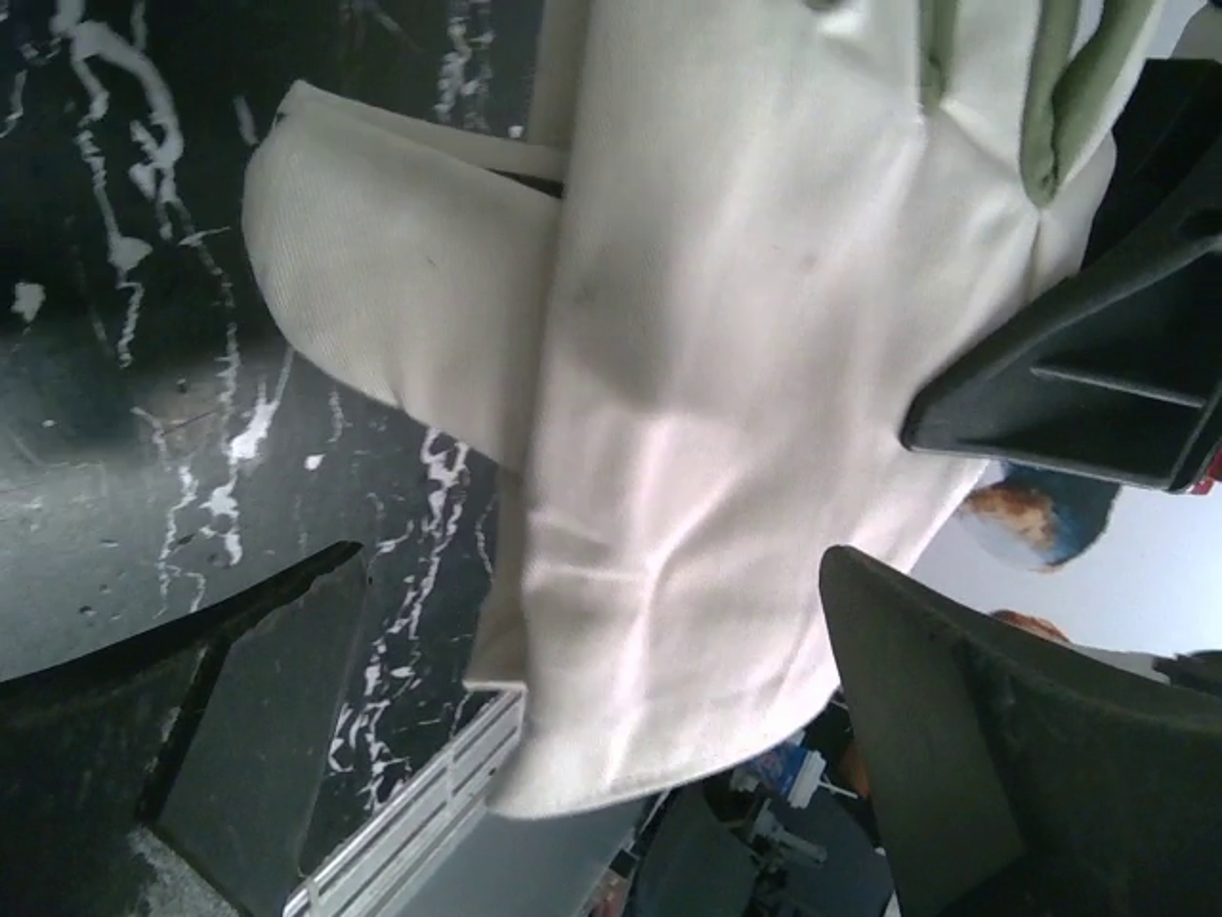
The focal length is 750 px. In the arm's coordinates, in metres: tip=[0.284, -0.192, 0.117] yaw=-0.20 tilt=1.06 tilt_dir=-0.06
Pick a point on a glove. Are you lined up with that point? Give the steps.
Glove: pixel (764, 383)
Where the gripper would land if lowered vertically: (592, 559)
Offset right in the picture ≈ 0.038 m
Offset up in the picture ≈ 0.025 m
Picture right, in the arm's axes = (cos(yaw), sin(yaw)) = (cos(-0.20), sin(-0.20)) = (0.980, -0.199)
Picture up, in the arm's axes = (-sin(yaw), cos(yaw)) = (0.199, 0.980)
Move = offset right × picture right + offset up × picture up = 0.038 × (0.980, -0.199) + 0.025 × (0.199, 0.980) = (0.042, 0.017) m
Goal = tip + move = (0.284, -0.192) + (0.042, 0.017) = (0.326, -0.175) m
Length of the move = √(0.042² + 0.017²) = 0.045 m
Lined up (within 0.02 m)? 0.045 ≥ 0.02, so no
